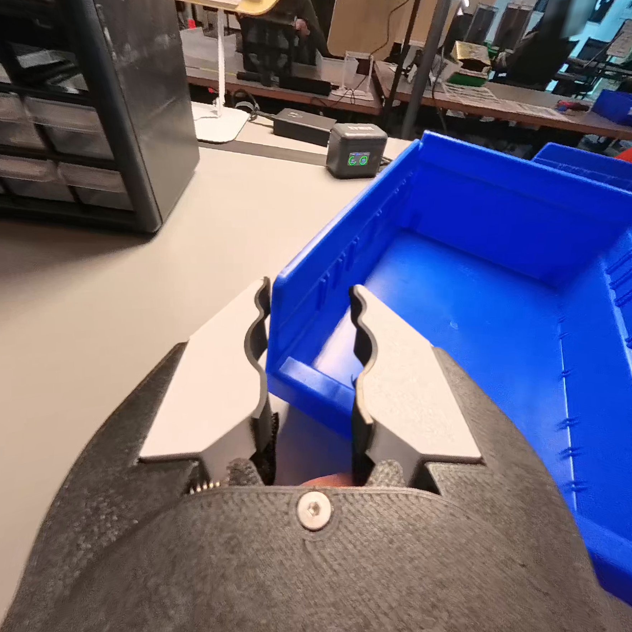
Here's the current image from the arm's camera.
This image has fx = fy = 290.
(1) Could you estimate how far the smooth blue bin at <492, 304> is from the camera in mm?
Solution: 285
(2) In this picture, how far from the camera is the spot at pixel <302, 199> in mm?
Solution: 374
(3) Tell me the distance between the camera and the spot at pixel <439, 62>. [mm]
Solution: 1553
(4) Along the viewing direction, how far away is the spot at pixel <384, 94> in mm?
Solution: 1442
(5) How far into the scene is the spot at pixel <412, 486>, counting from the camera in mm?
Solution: 68
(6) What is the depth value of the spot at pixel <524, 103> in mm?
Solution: 1599
